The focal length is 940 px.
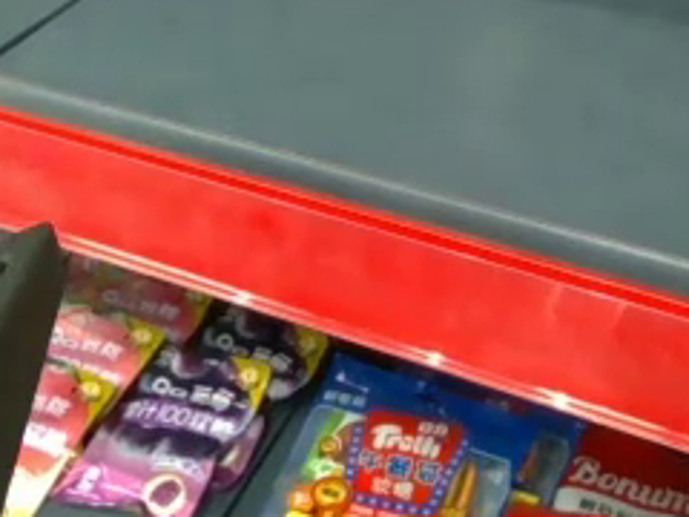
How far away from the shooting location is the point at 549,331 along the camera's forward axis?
9.94 inches

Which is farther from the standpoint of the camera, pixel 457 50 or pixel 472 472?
pixel 472 472

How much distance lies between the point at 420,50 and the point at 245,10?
70 millimetres

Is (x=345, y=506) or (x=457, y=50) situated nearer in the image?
(x=457, y=50)

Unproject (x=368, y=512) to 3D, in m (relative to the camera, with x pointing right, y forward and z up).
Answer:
(0.016, 0.627, -0.171)

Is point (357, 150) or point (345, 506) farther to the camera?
point (345, 506)

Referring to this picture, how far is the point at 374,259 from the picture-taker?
266 millimetres

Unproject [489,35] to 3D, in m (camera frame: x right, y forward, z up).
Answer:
(0.052, 0.344, 0.080)

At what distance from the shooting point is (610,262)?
0.816 feet

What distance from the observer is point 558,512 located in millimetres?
633

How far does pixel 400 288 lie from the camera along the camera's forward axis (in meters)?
0.265

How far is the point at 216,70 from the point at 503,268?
126 mm

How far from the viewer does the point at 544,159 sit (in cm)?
28.1

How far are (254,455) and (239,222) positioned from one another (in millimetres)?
460

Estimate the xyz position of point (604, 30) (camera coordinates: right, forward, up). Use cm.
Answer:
(9.5, 34.8, 8.3)

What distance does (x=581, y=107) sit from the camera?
0.306 meters

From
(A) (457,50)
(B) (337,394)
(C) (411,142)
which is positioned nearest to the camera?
(C) (411,142)

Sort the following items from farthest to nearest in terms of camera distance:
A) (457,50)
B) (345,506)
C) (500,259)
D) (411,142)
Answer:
(345,506)
(457,50)
(411,142)
(500,259)

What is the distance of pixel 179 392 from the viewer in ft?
2.411

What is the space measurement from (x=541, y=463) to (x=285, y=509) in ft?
0.626

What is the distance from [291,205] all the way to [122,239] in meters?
0.062

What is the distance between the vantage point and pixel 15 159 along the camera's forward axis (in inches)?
11.94

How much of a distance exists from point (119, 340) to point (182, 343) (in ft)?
0.168
